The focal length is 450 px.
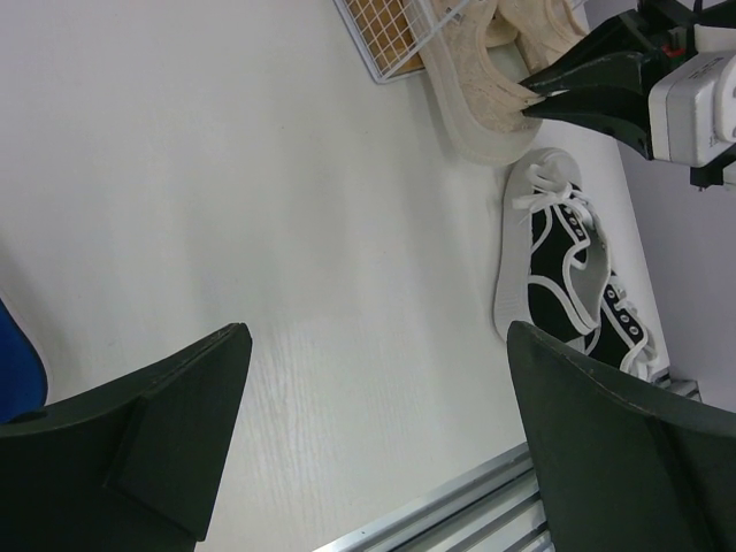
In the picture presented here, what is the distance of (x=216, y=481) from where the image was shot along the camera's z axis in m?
0.121

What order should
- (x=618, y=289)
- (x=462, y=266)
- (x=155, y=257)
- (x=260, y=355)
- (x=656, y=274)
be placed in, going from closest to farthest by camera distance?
(x=155, y=257) → (x=260, y=355) → (x=462, y=266) → (x=618, y=289) → (x=656, y=274)

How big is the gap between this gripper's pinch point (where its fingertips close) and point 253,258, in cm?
19.5

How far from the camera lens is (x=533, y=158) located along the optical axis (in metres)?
0.502

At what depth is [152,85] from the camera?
0.301m

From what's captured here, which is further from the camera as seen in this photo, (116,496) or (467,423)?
(467,423)

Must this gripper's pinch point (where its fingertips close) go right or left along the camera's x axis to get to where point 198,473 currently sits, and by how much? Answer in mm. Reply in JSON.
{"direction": "left", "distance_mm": 44}

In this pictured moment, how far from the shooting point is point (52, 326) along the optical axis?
247mm

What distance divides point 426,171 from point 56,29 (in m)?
0.299

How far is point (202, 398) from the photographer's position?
0.111 m

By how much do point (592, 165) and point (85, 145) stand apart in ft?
1.985

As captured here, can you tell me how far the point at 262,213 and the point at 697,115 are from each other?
26.4 centimetres

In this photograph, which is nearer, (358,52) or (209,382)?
(209,382)

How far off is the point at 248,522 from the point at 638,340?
1.261 ft

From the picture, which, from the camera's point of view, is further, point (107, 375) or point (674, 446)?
point (107, 375)

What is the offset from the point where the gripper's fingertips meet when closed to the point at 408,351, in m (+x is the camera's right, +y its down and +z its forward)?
(0.029, 0.045, 0.237)

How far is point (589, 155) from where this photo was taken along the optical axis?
62.5 centimetres

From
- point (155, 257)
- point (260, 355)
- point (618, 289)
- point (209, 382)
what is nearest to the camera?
point (209, 382)

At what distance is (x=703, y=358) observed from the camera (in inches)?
26.78

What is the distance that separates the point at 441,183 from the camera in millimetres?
445

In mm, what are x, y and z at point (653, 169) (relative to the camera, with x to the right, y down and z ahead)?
(426, -163, 678)

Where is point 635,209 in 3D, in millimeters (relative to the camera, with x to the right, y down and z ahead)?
(413, -106, 704)

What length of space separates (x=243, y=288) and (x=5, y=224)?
136mm

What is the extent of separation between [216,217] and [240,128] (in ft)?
0.242

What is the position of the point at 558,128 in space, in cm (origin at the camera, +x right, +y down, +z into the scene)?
(24.4, -19.6, 59.0)

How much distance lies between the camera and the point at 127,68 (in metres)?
0.293

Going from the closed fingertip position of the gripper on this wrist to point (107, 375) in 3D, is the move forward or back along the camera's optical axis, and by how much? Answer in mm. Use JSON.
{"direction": "forward", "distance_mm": 109}
